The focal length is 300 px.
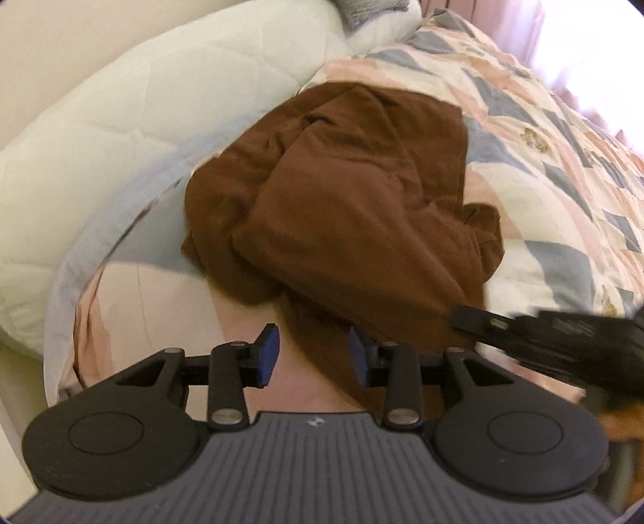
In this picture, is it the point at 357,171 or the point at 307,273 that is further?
the point at 357,171

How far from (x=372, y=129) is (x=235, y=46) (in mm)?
251

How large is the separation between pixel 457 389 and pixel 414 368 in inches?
0.61

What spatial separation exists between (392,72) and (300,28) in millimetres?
193

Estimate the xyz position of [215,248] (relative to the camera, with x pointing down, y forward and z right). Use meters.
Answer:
(-0.005, 0.217, -0.076)

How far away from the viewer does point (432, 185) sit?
0.343m

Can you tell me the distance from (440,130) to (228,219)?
0.331 meters

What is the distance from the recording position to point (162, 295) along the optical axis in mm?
221

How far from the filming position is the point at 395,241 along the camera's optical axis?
0.819ft

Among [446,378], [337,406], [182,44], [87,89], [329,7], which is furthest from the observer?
[329,7]

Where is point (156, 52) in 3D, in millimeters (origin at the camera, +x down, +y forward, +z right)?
(-286, 304, -225)

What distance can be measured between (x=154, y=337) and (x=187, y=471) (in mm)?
202

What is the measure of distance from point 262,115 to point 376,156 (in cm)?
17.7

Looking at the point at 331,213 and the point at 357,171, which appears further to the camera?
the point at 357,171

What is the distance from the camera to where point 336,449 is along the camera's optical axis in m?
0.050

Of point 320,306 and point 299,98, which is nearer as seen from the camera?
point 320,306

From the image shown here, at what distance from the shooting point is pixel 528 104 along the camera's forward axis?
0.523 m

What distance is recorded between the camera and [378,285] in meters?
0.229

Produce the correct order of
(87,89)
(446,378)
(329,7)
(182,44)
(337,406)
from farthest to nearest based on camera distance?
(329,7) > (182,44) > (87,89) > (337,406) > (446,378)

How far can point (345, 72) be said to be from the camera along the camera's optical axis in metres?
0.436

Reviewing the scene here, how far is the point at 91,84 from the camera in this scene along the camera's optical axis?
0.255 meters

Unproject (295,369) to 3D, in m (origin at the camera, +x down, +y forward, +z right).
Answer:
(0.086, 0.214, -0.016)

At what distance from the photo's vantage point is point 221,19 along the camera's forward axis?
0.368 m
